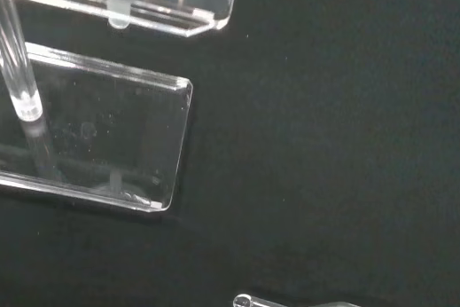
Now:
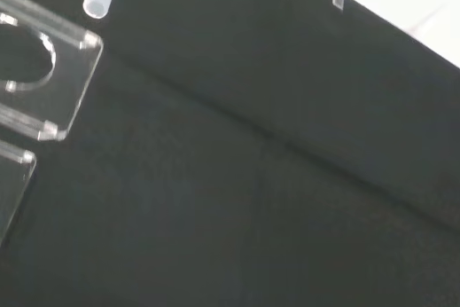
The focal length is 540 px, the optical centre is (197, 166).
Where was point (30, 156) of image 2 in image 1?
[184, 82]
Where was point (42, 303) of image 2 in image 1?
[236, 260]
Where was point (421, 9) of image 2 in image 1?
out of view
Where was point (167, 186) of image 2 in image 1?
[364, 86]
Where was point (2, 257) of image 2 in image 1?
[177, 209]
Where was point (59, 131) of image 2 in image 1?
[220, 22]
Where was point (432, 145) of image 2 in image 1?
out of view
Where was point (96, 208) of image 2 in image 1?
[277, 132]
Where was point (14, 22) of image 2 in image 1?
out of view
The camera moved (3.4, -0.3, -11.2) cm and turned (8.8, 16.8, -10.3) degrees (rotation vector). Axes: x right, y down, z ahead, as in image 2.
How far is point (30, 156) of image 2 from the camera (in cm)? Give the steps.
Match in image 1: (184, 82)
Lens distortion: small
Corrected for the turn = (184, 82) rotated by (-8.8, -16.8, 10.3) degrees = (30, 148)
Shift in y = 148 − 156 = -8 px, too small to triangulate
Depth ≈ 47.7 cm
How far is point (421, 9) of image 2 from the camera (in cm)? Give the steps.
Match in image 1: out of view, so can't triangulate
Depth ≈ 135.1 cm
